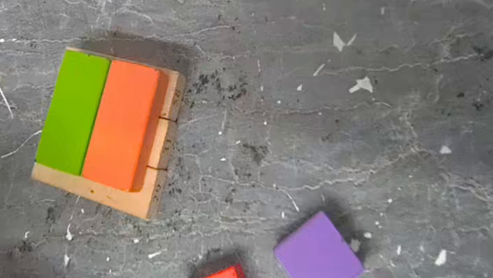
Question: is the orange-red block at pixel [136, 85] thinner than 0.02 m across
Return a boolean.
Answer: false

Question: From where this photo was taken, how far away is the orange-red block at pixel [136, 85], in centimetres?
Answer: 24 cm

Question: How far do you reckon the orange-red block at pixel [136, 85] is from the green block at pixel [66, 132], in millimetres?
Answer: 45 mm

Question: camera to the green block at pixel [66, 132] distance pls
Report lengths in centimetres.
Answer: 25 cm

